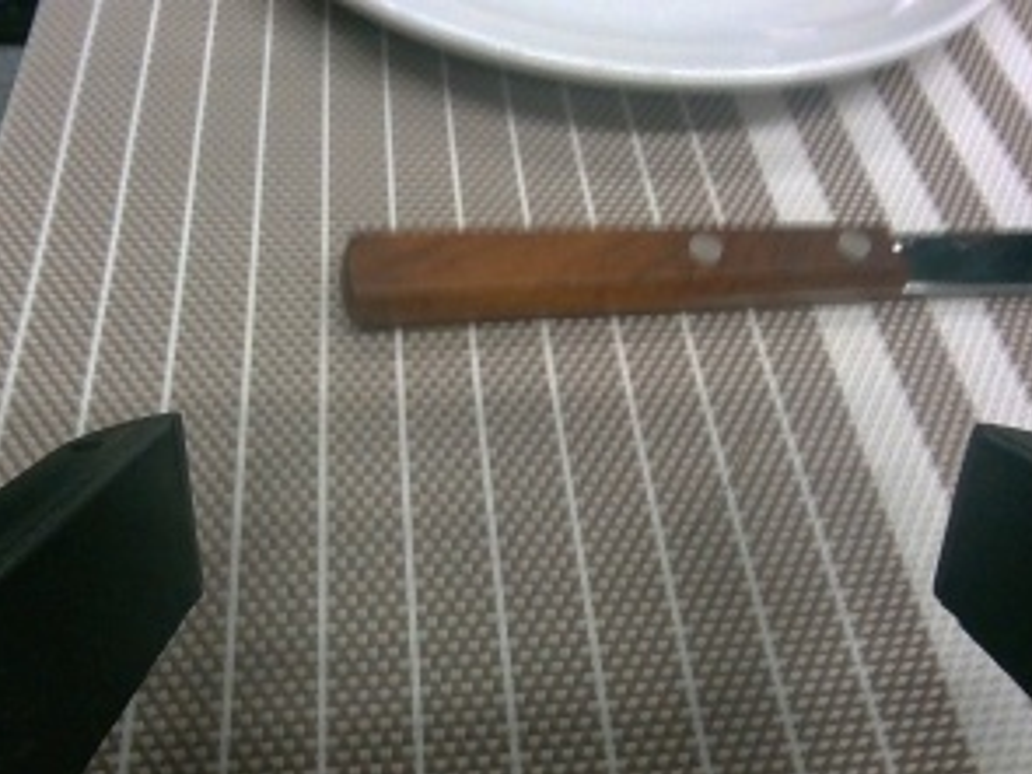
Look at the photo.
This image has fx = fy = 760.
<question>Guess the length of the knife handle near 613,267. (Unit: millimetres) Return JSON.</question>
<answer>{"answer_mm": 101}</answer>
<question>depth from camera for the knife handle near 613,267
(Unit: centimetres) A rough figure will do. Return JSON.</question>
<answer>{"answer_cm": 13}</answer>
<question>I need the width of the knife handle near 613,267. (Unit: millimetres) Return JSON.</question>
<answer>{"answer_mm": 14}</answer>
